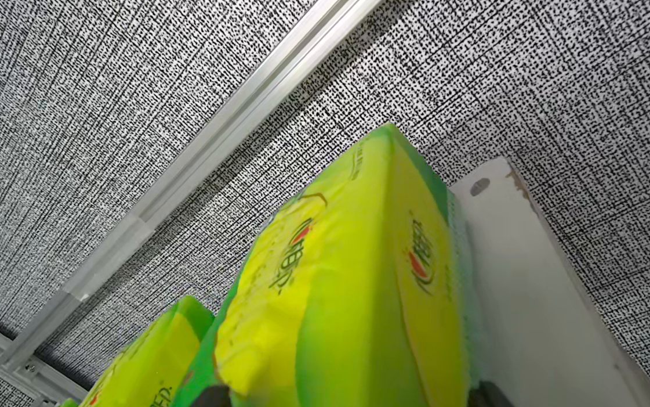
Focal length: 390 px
Is it the case that pixel (x=337, y=321) is closer to the camera than pixel (x=167, y=386)? Answer: Yep.
Is the camera closer to pixel (x=275, y=93) than to pixel (x=91, y=5)? Answer: Yep.
Quick one: depth of pixel (x=171, y=355)? Answer: 9.0 inches.
I want to know how far pixel (x=643, y=150) is from the camera. Answer: 11.9 inches.
